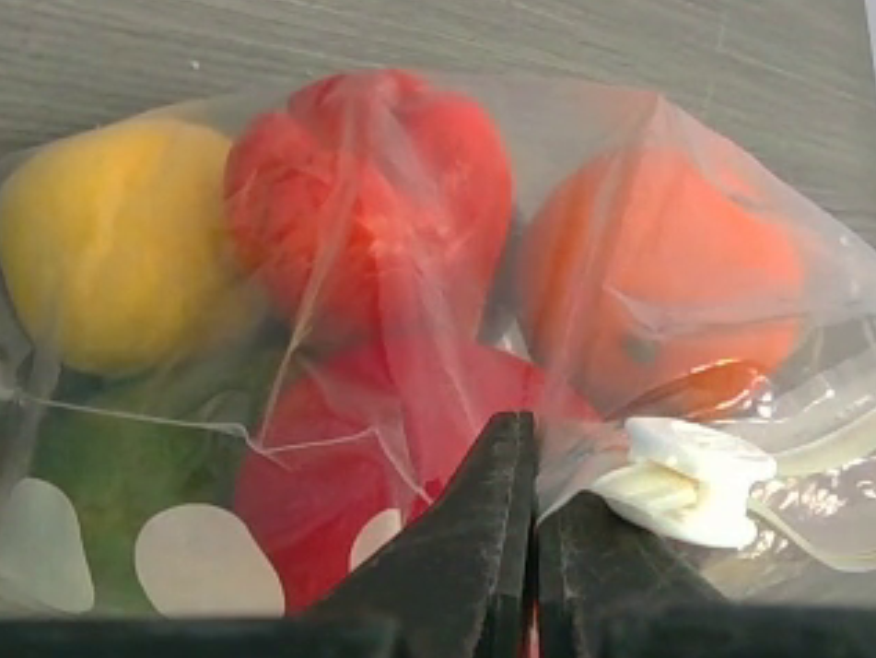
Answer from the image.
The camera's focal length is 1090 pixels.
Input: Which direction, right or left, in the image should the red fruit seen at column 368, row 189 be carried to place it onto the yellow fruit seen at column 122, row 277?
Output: left
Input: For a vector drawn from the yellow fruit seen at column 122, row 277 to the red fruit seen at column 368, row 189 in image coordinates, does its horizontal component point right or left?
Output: right
